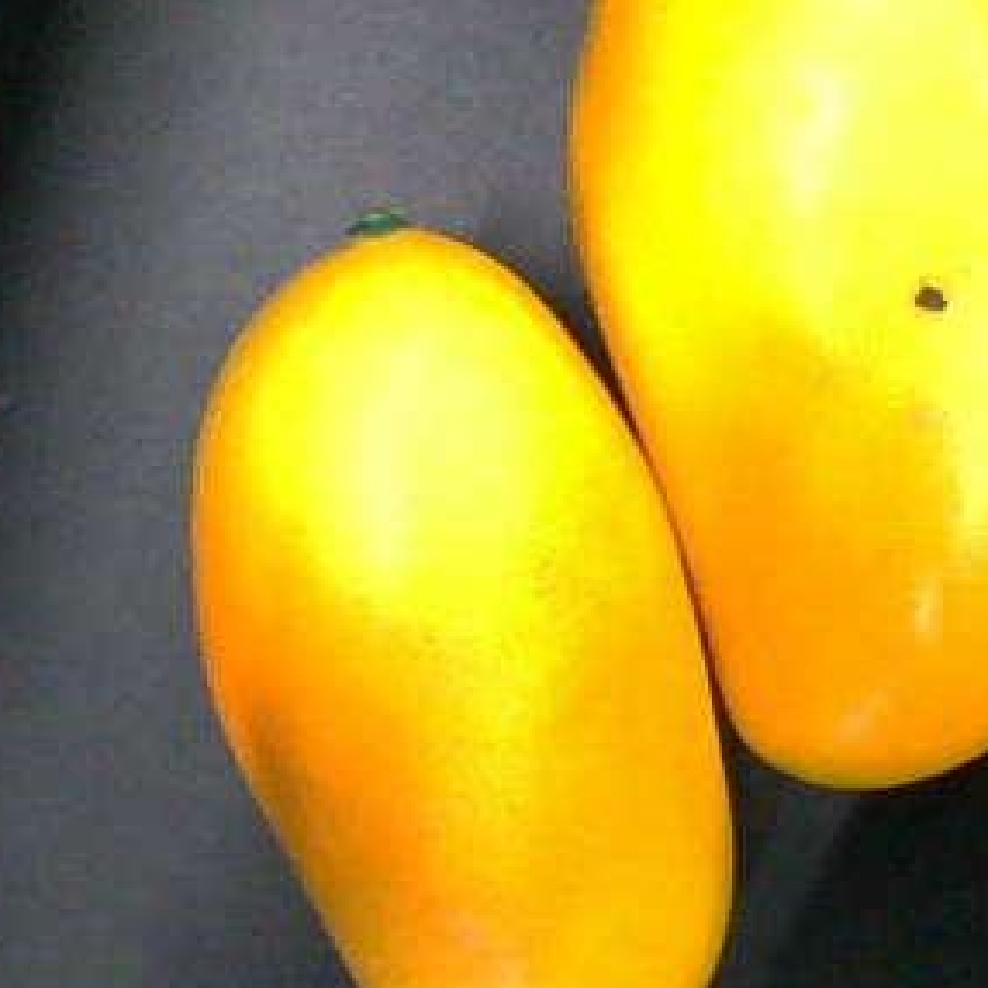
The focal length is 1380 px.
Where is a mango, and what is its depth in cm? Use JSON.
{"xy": [461, 658], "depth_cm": 14.5}
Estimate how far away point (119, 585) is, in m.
0.21
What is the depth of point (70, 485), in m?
0.21
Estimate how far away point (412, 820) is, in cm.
15.0
